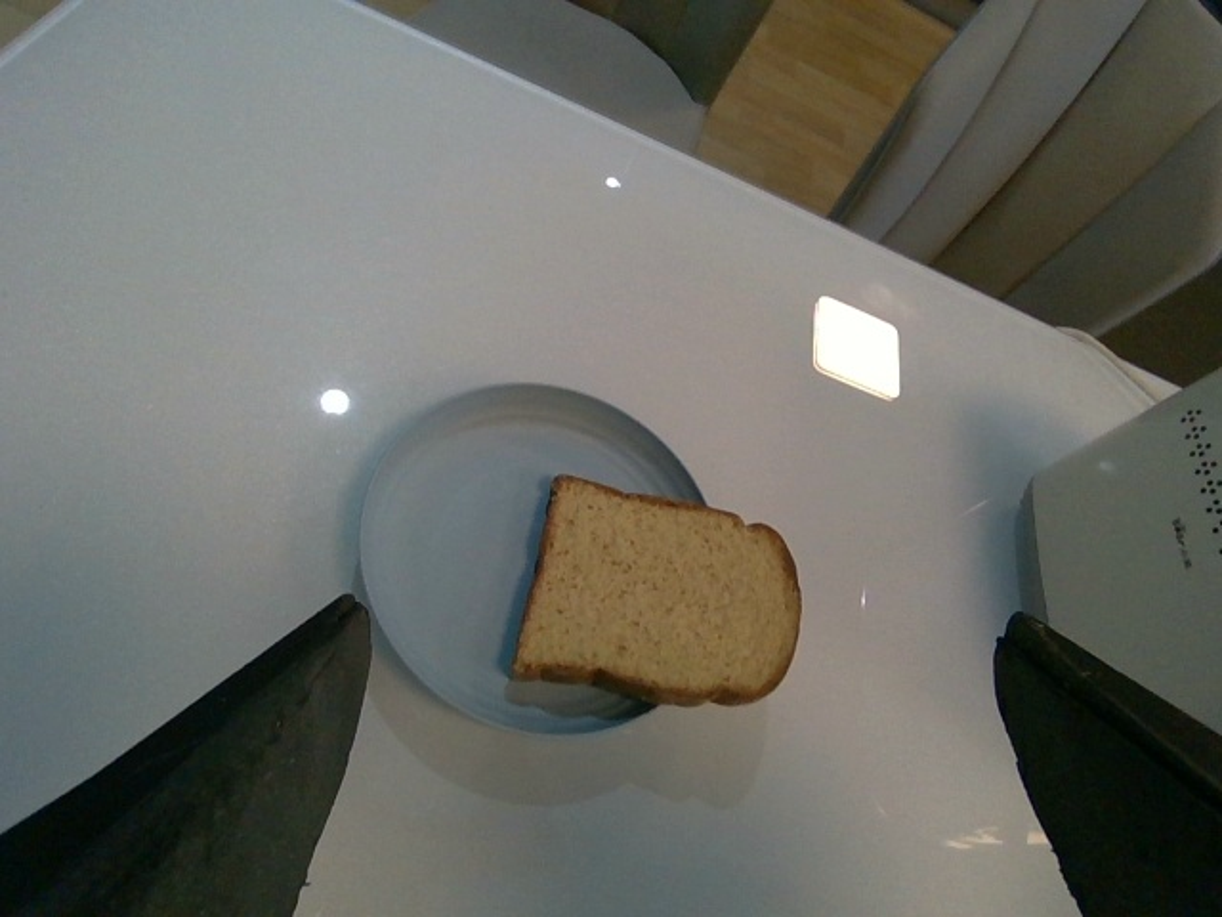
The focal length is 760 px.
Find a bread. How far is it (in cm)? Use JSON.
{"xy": [663, 600], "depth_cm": 38.7}
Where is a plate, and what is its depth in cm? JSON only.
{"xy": [455, 501], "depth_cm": 40.9}
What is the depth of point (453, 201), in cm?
54.2
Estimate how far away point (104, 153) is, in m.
0.459
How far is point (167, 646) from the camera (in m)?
0.338
